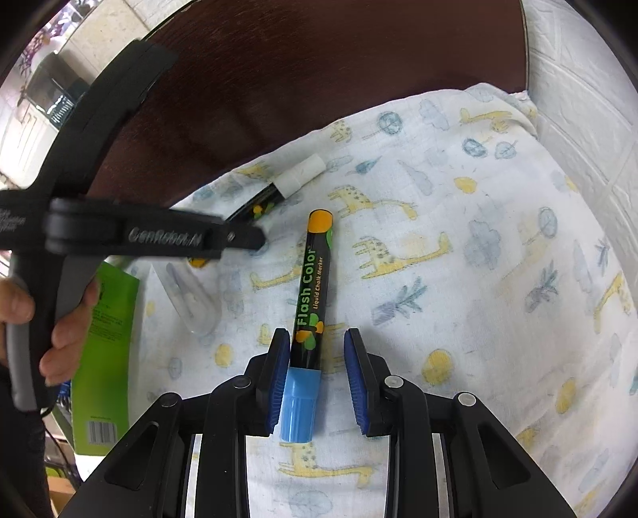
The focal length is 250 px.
the spot at x=138, y=169 camera depth: 165 mm
sensor-to-spot at x=332, y=366 distance: 123 mm
the spot at x=389, y=82 range from camera: 140 mm
closer one (the spot at x=420, y=346, the spot at x=371, y=230): The spot at x=420, y=346
est. distance the spot at x=371, y=230 to the spot at x=332, y=366: 83 mm
